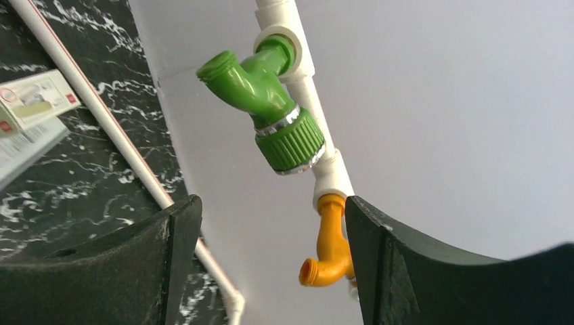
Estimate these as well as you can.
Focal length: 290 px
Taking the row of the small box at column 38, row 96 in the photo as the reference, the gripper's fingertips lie below it.
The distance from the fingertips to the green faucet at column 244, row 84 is 2.3 inches.
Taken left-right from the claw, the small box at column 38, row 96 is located 12.3 inches left.
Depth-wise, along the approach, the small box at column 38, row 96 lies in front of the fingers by 9.2 inches.
